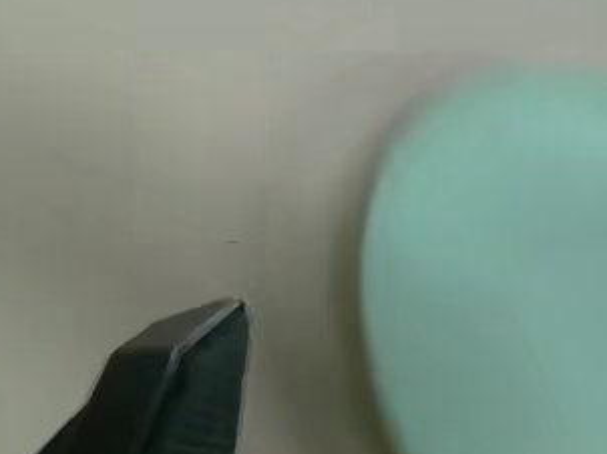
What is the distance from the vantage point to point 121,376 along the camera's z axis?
0.248 ft

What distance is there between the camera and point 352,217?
218mm

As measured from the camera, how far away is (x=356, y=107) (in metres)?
0.243

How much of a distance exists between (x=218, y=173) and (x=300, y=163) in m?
0.024

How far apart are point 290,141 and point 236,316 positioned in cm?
13.4

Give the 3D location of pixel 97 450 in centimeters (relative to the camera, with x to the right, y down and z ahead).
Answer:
(-1.7, 1.9, 6.7)

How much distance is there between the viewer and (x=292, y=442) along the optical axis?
17.4 centimetres

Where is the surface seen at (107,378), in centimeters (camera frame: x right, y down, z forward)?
(-1.8, 1.4, 7.6)

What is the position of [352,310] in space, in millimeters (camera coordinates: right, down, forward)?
(13, 21, 200)

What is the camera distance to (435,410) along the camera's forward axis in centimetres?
19.1

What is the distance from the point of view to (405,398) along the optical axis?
0.190m

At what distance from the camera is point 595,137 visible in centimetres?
27.0

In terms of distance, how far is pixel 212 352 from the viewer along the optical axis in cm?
8.5

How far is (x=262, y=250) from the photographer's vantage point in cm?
20.2
